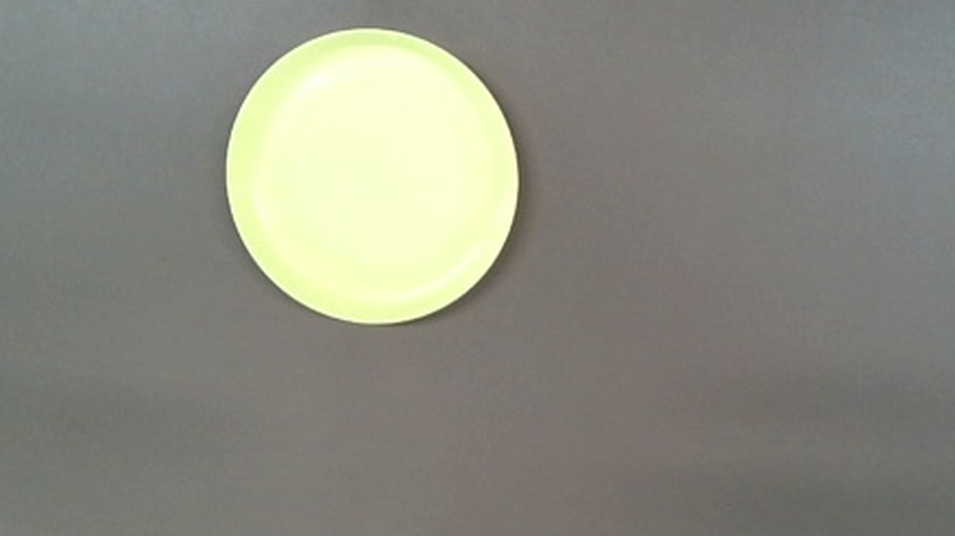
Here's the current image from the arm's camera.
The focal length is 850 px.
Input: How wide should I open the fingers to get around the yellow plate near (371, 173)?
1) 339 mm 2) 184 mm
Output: 2)
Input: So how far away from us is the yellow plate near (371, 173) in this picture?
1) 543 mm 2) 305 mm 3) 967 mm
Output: 1)
